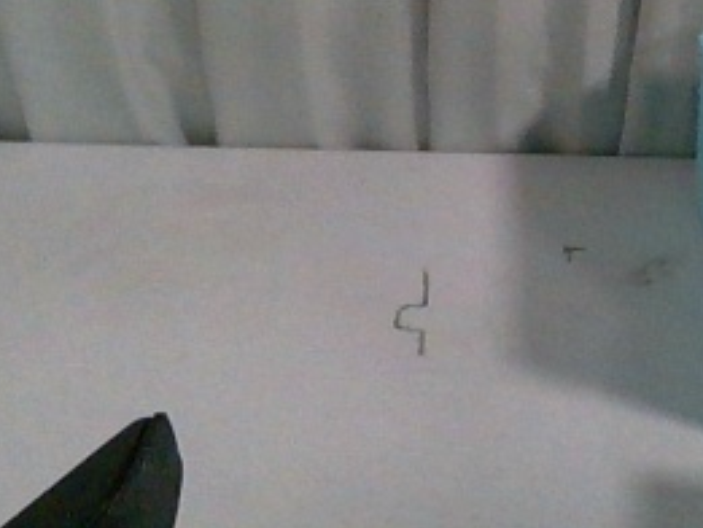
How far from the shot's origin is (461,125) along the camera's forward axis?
2.182ft

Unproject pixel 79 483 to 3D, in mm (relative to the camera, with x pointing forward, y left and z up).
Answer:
(91, 22, -18)

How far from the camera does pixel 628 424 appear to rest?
469 mm

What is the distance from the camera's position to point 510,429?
1.549 ft

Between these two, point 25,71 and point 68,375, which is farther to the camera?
point 25,71

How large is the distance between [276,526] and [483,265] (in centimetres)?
19.7

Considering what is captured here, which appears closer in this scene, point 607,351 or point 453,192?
point 607,351

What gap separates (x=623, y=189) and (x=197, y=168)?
10.24 inches

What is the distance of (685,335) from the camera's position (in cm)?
51.6

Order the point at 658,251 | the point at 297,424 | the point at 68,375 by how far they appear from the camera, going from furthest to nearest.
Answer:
the point at 658,251
the point at 68,375
the point at 297,424

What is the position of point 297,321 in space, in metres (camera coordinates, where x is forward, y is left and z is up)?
(0.546, 0.025, -0.028)

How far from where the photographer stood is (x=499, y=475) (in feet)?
1.476

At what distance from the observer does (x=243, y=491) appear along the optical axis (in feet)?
1.494

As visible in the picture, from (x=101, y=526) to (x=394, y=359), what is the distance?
433mm

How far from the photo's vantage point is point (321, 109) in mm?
668

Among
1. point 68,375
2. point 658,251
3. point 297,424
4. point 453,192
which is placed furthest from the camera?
point 453,192

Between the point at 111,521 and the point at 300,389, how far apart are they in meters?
0.417

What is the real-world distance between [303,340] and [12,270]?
0.559ft

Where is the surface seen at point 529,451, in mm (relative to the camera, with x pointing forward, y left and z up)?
(460, -77, -80)

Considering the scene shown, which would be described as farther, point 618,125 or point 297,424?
point 618,125

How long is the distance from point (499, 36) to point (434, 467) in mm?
273

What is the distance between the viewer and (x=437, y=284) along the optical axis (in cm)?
56.3

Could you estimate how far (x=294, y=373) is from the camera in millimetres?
514
